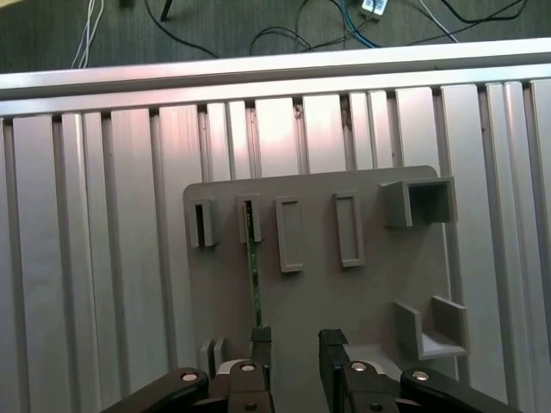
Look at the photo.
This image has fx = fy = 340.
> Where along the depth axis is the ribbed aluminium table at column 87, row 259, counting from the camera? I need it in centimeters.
27.5 centimetres.
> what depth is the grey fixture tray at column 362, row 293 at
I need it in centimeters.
27.2 centimetres.
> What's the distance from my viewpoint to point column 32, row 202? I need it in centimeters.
27.5 centimetres.
